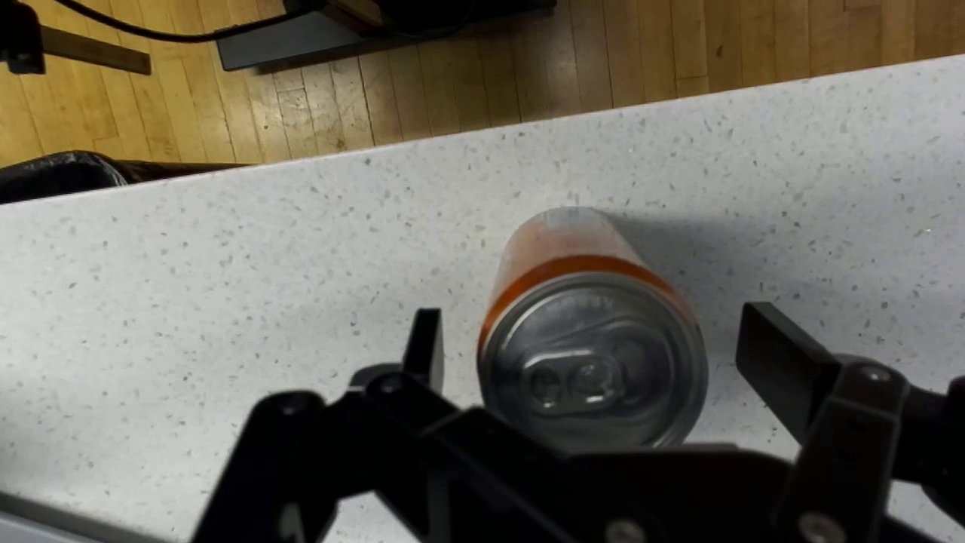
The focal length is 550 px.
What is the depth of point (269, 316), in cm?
24.7
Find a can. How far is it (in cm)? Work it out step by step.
Pixel: (591, 357)
Edge pixels: (479, 336), (696, 321)
Size in the image = sqrt((696 - 479)^2 + (336 - 321)^2) = 218 px
Physical size ≈ 5.1 cm
Distance = focal length * physical size / size in the image = 550 * 5.1 / 218 = 12.9 cm
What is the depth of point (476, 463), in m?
0.086
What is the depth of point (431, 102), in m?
1.129
